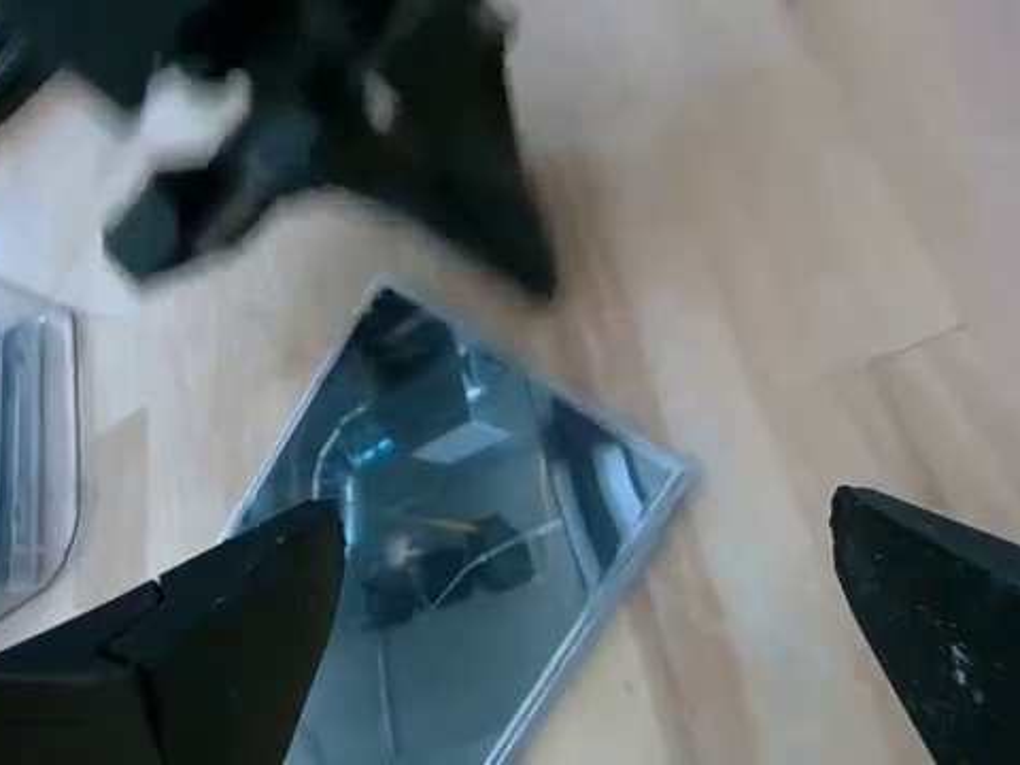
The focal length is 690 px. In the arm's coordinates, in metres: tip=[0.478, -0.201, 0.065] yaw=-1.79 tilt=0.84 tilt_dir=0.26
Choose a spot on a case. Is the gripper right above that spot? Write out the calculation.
Case: at (451, 530)
Where the gripper would land: (690, 560)
Gap right in the image ≈ -0.068 m
Gap up in the image ≈ 0.014 m
Image right, in the arm's axes = (cos(yaw), sin(yaw)) = (cos(-1.79), sin(-1.79)) = (-0.217, -0.976)
Image up, in the arm's axes = (-sin(yaw), cos(yaw)) = (0.976, -0.217)
Move = gap right · image right + gap up · image up = -0.068 · (-0.217, -0.976) + 0.014 · (0.976, -0.217) = (0.028, 0.063) m
Target = tip + move = (0.478, -0.201) + (0.028, 0.063) = (0.506, -0.138) m
Length of the move = √(0.028² + 0.063²) = 0.069 m
Lined up (within 0.02 m)? 0.069 ≥ 0.02, so no
